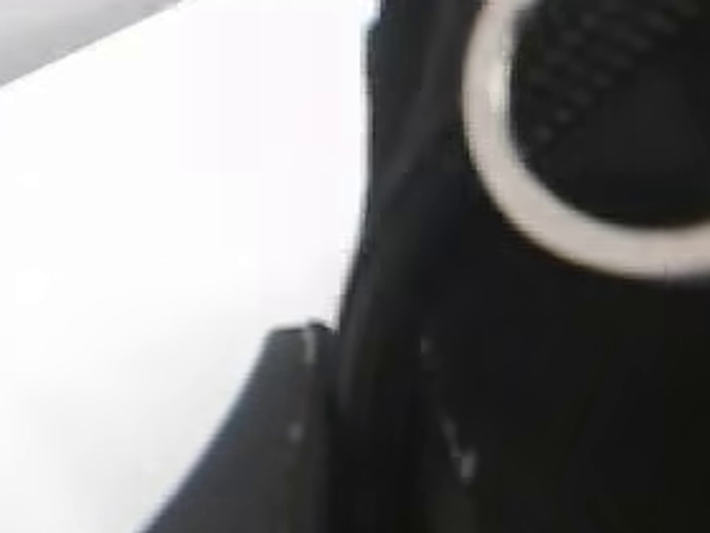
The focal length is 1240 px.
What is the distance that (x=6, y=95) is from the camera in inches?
17.94

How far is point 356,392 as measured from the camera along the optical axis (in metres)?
0.104

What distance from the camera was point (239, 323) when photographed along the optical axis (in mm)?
347

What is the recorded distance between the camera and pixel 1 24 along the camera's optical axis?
0.462 m

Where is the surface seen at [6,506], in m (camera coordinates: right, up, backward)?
(-0.081, -0.055, -0.302)

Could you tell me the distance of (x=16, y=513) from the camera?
11.82 inches

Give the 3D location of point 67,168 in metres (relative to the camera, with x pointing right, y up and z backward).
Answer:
(-0.096, 0.032, -0.413)

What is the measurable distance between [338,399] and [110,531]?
0.670ft

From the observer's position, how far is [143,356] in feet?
1.113

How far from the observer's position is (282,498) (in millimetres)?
89

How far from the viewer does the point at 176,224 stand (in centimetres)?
38.5

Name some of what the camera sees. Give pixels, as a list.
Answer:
- ring [683,95]
